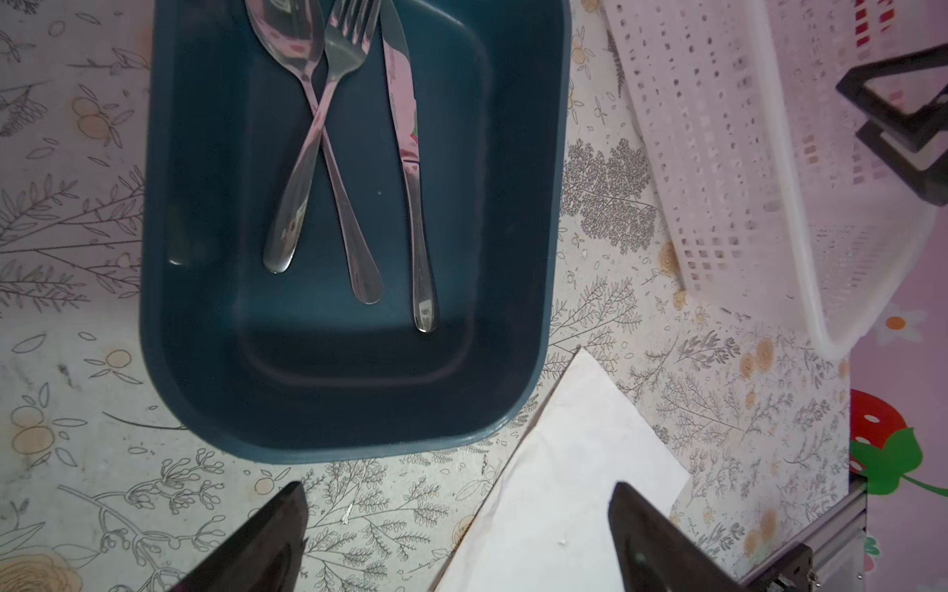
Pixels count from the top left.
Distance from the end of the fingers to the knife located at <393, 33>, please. 9.1 in.
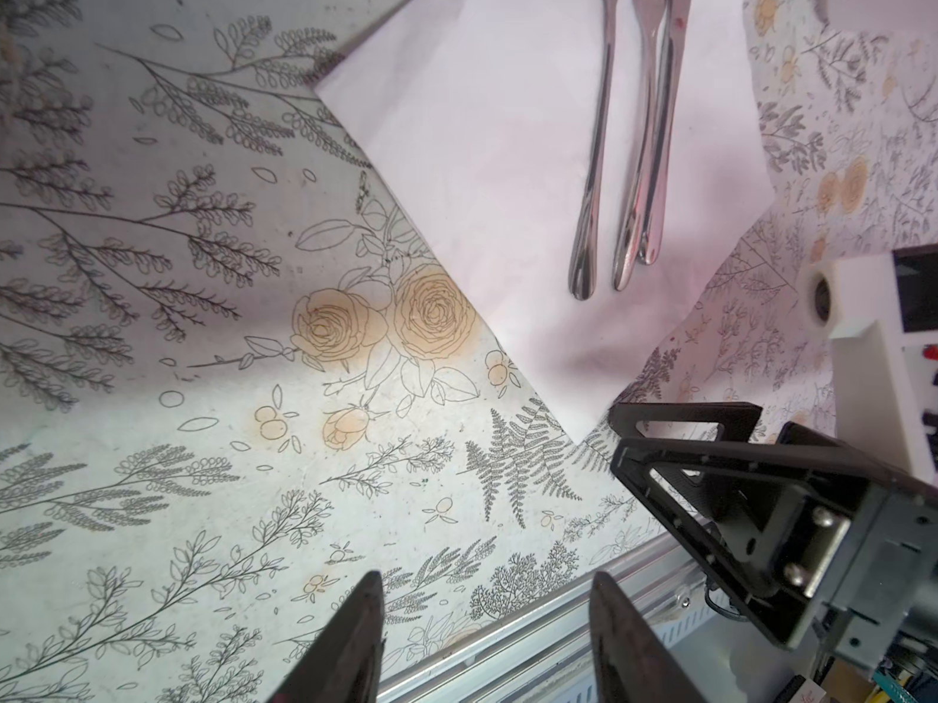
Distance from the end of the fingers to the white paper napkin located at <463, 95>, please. 6.0 in.
